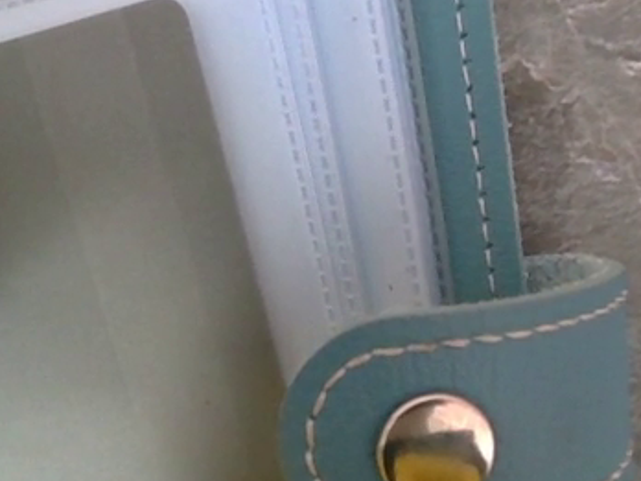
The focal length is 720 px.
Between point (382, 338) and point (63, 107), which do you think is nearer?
point (382, 338)

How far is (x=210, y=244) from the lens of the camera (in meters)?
0.085

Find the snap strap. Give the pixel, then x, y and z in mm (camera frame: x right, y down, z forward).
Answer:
[465,424], at (12, 15, 57)

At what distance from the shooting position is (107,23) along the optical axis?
0.084 metres

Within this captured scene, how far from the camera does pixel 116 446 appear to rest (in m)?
0.090

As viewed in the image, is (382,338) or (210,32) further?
(210,32)

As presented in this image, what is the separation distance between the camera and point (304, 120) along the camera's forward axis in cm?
8.2

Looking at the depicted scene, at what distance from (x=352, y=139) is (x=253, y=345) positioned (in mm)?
27

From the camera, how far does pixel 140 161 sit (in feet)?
0.279

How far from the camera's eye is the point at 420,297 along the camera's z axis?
8.3cm

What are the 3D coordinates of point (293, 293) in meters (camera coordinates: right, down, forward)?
(-0.003, 0.006, 0.085)

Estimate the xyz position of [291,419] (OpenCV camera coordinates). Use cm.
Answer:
(-0.2, 1.4, 5.7)

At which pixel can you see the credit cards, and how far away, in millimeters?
[59,258], 88 millimeters

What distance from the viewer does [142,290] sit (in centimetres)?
8.7

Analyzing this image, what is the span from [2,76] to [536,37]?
0.063 meters

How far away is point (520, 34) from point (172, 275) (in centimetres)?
5.1

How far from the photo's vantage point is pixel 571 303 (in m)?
0.060
